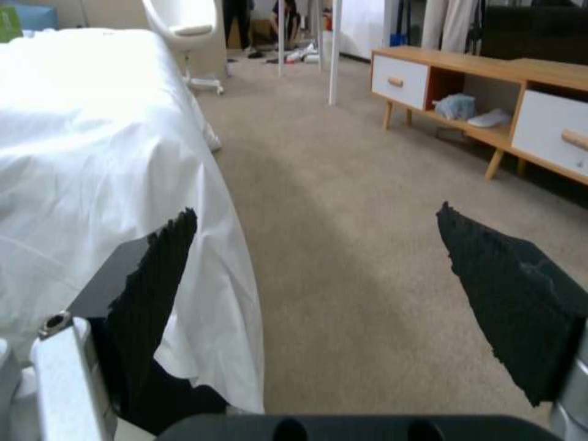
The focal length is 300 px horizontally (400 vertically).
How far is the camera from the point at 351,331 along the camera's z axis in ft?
2.749

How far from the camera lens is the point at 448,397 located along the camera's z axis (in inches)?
27.22

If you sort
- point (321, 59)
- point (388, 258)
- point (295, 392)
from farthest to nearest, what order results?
point (321, 59) > point (388, 258) > point (295, 392)

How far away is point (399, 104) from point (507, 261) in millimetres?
1975

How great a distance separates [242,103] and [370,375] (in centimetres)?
236.2

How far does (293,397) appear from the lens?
0.704 m

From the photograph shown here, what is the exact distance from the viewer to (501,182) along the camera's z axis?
1.444 meters

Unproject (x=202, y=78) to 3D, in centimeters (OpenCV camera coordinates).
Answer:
(-93.8, -108.7, 306.1)

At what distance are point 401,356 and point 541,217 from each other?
0.898 metres

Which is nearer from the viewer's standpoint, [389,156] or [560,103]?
[560,103]

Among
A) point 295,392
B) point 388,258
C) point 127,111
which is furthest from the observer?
point 388,258

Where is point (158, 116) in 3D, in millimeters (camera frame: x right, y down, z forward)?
(-168, -97, 371)

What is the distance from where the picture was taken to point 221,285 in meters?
0.381

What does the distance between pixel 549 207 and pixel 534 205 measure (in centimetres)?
5.1

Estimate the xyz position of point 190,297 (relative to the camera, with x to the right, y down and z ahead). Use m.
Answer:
(-0.118, 0.067, 0.341)

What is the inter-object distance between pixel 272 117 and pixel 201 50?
131.1 cm

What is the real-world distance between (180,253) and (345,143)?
1.866 metres

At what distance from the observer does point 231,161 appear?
174.0cm

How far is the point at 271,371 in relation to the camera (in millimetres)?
754

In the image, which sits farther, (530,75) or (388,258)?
(530,75)

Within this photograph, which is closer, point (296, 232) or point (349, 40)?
point (296, 232)

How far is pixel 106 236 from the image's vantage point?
0.308 metres

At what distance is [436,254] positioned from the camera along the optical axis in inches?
42.20
